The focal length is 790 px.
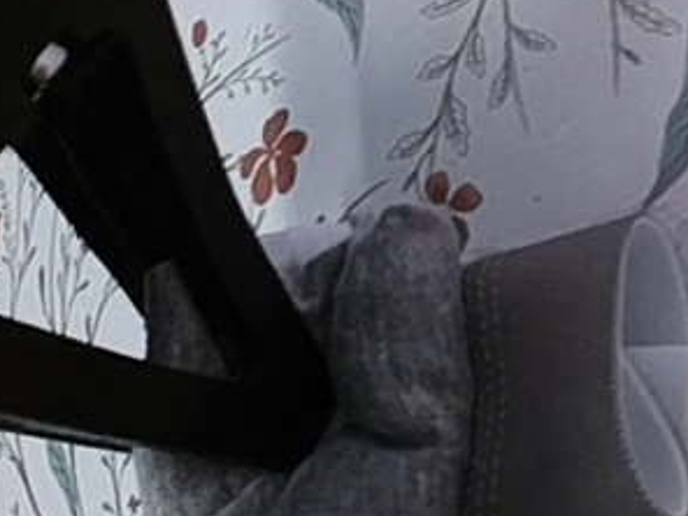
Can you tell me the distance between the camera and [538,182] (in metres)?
0.127

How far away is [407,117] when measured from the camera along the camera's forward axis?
0.481 ft

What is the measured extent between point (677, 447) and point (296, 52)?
4.76 inches

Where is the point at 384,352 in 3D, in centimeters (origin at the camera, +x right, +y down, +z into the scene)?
(0.5, 1.2, 10.2)

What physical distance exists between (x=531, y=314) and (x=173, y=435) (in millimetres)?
46

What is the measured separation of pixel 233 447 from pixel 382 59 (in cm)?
8.6

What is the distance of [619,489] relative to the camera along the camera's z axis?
0.079 m

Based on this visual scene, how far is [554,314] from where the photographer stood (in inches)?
3.60

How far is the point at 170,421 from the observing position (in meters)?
0.094

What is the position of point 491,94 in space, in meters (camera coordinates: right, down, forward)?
(0.026, -0.029, 0.136)

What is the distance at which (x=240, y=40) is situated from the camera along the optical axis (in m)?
0.184

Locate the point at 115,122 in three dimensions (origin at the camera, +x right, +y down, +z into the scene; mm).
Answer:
(-30, -17, 99)

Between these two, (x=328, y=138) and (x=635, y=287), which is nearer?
(x=635, y=287)

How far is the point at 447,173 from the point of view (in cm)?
13.8

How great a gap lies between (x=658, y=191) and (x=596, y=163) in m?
0.012

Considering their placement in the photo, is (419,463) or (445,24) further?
(445,24)

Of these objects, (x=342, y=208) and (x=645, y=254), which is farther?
(x=342, y=208)

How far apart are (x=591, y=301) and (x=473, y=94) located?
0.203 feet

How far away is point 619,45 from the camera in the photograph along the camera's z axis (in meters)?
0.123

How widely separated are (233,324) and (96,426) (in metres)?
0.026

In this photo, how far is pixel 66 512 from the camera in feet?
0.623
